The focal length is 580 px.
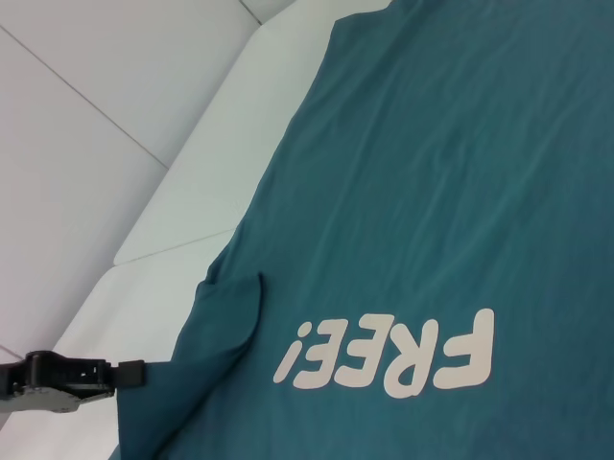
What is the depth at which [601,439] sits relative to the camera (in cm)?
24.7

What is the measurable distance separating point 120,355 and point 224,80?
0.65 m

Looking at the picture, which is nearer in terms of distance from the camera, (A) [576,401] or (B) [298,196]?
(A) [576,401]

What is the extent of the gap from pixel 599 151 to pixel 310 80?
1.657ft

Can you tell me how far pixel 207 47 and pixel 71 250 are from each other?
46.7 cm

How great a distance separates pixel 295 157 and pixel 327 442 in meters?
0.37

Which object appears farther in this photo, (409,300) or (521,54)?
(521,54)

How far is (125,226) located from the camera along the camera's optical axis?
96.2 cm

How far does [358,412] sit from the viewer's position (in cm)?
35.0

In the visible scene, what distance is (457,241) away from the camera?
38.5cm

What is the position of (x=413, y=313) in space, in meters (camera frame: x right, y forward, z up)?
(0.064, 0.372, -0.052)

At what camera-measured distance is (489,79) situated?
0.48 metres

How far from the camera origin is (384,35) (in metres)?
0.69

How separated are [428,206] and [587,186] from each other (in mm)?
119

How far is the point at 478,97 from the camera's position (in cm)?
47.7

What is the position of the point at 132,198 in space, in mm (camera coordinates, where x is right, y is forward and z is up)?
(-300, 978, 58)

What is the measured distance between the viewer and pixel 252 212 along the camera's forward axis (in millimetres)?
632

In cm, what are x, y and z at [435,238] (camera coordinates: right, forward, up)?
(8.5, 40.3, -0.3)

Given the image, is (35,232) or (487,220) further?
(35,232)

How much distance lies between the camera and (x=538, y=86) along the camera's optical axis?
430mm

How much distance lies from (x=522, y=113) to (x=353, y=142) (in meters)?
0.19

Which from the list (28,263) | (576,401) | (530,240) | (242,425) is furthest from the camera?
(28,263)

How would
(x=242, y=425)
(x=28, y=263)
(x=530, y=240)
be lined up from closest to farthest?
1. (x=530, y=240)
2. (x=242, y=425)
3. (x=28, y=263)
